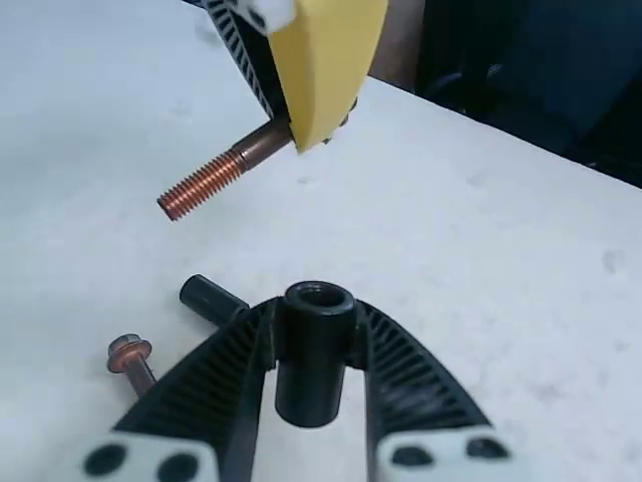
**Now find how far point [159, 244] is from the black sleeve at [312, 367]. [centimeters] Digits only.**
17.6

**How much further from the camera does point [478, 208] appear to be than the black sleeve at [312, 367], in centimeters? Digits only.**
20.8

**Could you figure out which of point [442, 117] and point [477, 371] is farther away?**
point [442, 117]

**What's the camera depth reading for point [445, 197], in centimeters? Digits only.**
34.0

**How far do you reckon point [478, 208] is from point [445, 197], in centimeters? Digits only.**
2.5

